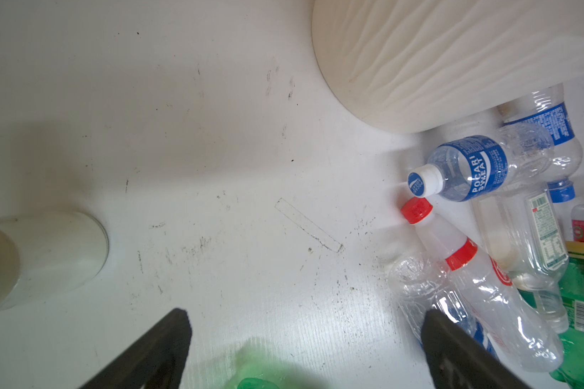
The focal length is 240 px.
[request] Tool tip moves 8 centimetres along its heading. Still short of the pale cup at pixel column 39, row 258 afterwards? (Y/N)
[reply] N.
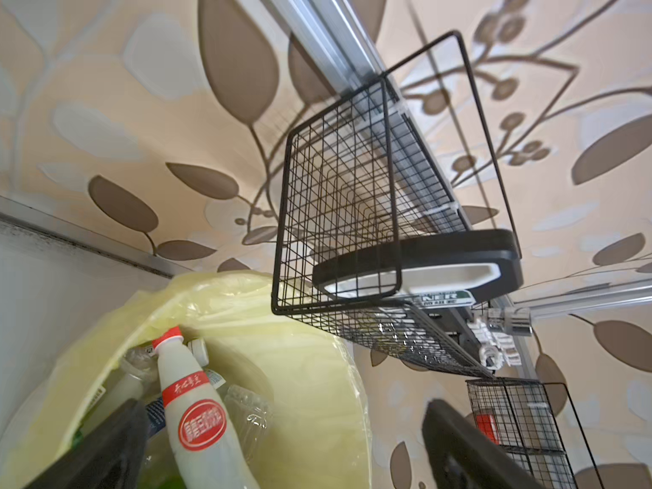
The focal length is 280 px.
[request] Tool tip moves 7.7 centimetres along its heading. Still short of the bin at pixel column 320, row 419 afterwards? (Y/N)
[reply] Y.
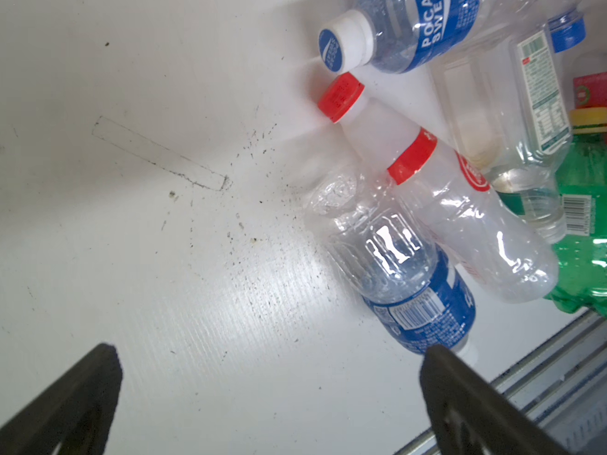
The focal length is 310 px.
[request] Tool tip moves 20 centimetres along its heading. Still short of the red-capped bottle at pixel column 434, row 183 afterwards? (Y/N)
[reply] N.
